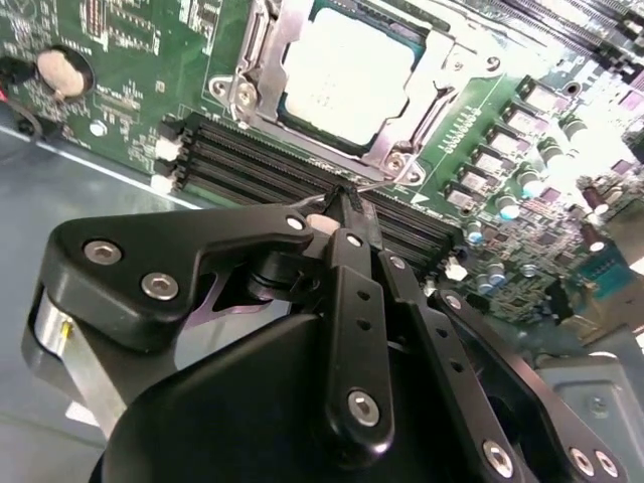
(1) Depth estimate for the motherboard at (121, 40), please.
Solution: 0.164 m
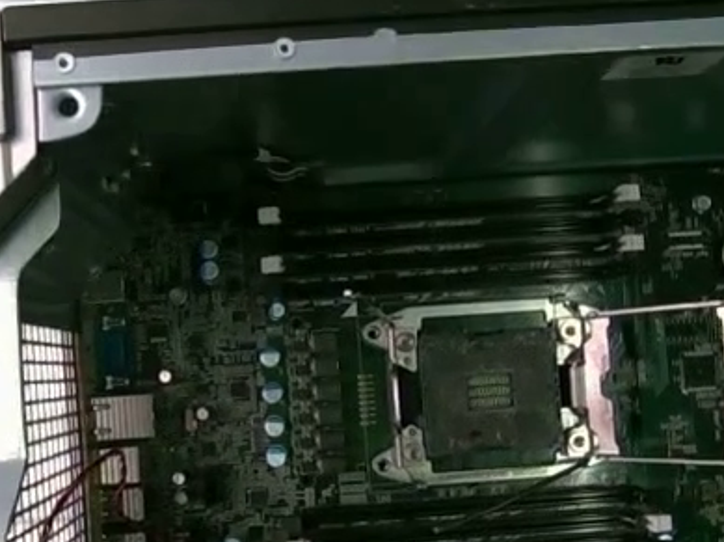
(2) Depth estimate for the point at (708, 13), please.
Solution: 0.182 m
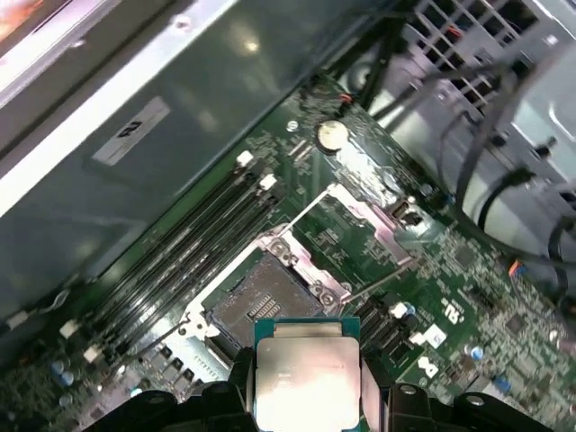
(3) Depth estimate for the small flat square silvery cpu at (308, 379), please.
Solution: 0.146 m
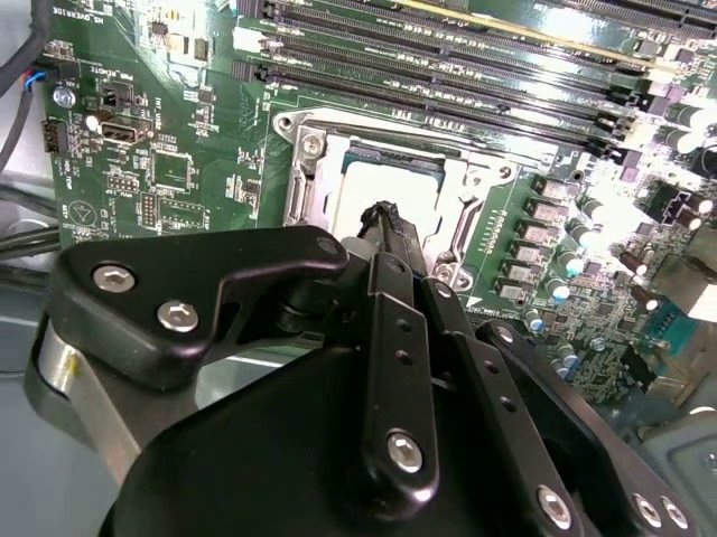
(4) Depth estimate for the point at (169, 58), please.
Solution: 0.170 m
